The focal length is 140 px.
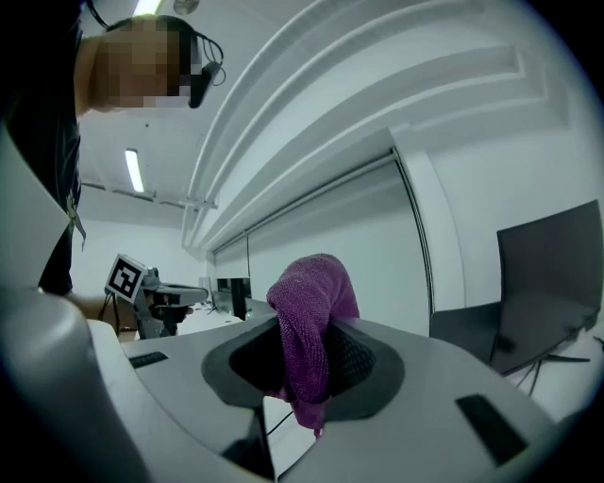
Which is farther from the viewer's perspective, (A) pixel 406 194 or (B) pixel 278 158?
(B) pixel 278 158

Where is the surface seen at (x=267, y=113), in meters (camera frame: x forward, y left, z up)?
(0.579, 0.194, 0.661)

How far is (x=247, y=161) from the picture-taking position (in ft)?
3.975

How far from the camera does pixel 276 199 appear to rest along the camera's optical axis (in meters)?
1.106

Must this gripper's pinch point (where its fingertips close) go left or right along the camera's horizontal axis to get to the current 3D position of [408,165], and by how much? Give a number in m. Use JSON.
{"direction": "right", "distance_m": 0.428}

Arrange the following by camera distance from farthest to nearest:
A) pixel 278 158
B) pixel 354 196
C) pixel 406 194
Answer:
pixel 278 158, pixel 354 196, pixel 406 194

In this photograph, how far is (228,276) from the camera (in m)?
2.115

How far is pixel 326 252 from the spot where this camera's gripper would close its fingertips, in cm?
85.3

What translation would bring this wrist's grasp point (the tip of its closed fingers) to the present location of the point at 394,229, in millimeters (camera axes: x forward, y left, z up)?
(568, -472, 113)

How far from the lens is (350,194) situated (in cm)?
84.6

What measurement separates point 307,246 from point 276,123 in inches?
40.55

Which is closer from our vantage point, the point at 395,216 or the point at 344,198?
the point at 395,216

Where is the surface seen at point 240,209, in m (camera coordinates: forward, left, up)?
(1.520, 0.738, 0.356)

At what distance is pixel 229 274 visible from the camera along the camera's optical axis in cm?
207.7

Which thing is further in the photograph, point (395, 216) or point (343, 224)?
point (343, 224)

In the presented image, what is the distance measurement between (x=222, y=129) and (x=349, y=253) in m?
1.038

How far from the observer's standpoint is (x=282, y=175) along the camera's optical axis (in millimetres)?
1017

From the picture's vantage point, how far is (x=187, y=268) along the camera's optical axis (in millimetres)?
2653

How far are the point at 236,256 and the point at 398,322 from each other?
1998 mm

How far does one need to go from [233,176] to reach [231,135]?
0.919 meters

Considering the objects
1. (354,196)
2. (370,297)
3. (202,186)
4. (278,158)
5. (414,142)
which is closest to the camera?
(414,142)

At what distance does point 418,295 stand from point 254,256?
1528mm

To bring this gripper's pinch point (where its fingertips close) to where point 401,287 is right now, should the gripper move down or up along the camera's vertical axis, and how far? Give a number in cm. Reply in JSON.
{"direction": "down", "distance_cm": 18.3}

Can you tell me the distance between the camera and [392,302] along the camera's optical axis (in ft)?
2.135

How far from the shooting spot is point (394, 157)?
645mm

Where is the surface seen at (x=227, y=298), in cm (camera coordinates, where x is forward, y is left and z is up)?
(139.4, 84.8, -63.3)

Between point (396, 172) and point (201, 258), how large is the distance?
3.668m
